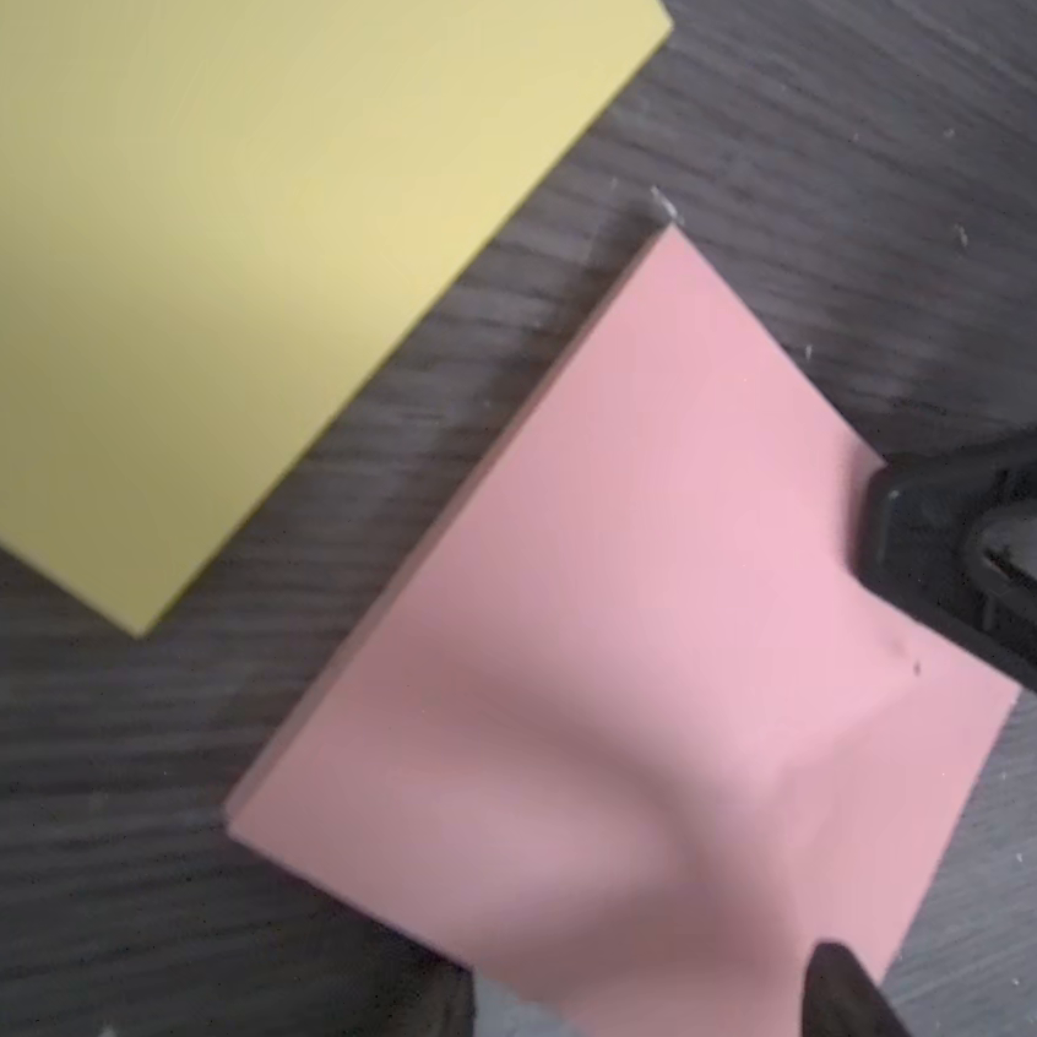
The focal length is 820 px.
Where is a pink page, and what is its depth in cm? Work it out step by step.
Pixel: (626, 760)
Endpoints: (506, 983), (855, 435)
Apparent size = √((855 − 506)² + (983 − 435)²) = 650 px
Physical size ≈ 7.5 cm
Distance = focal length × physical size / apparent size = 820 × 7.5 / 650 = 9.5 cm
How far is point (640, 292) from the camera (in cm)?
9.2
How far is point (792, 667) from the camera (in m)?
0.106
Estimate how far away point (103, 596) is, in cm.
6.4
